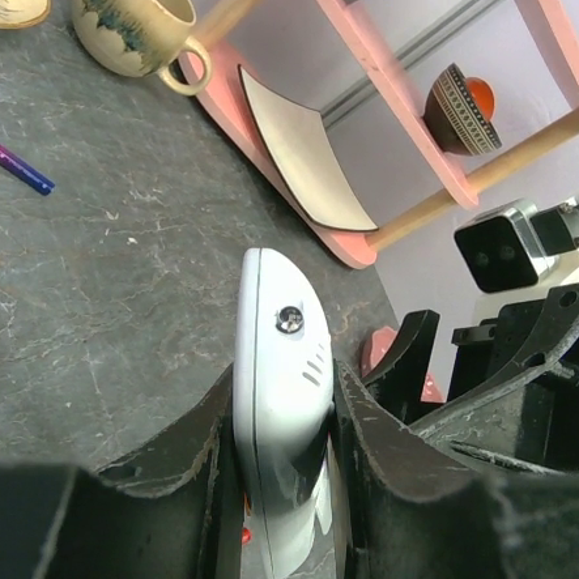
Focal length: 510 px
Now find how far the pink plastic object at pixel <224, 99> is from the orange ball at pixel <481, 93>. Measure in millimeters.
It's about 300 mm.
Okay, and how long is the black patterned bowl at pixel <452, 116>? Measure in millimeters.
It's 92 mm long.
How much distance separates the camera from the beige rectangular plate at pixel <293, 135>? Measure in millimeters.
Close to 680 mm.
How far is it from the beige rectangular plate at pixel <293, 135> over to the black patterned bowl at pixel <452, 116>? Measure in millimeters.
Just about 210 mm.
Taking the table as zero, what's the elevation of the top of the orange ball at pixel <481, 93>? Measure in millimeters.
Its top is 269 mm up.
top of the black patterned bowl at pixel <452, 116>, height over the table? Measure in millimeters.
Its top is 247 mm up.
